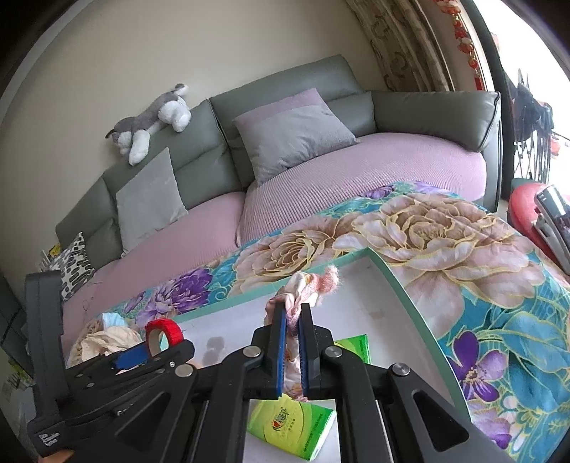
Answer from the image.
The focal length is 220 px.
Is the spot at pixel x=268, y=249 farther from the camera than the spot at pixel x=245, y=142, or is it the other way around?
That would be the spot at pixel x=245, y=142.
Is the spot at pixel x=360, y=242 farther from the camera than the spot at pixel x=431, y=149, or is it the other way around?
That would be the spot at pixel x=431, y=149.
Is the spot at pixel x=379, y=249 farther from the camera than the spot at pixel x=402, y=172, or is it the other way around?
That would be the spot at pixel x=402, y=172.
